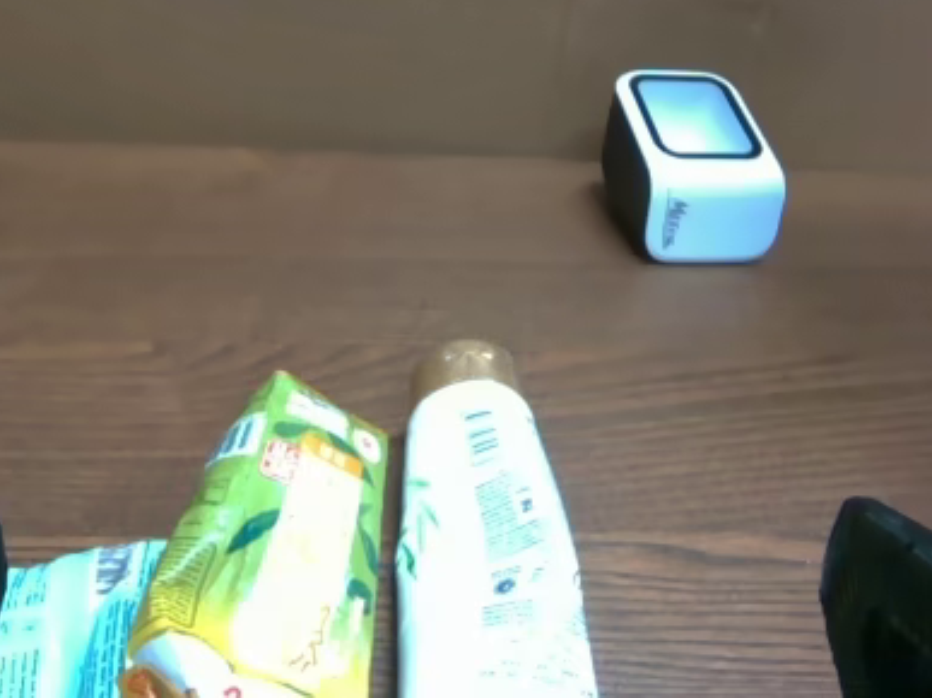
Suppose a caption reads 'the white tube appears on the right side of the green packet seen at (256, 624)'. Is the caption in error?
no
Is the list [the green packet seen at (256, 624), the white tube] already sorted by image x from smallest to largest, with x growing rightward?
yes
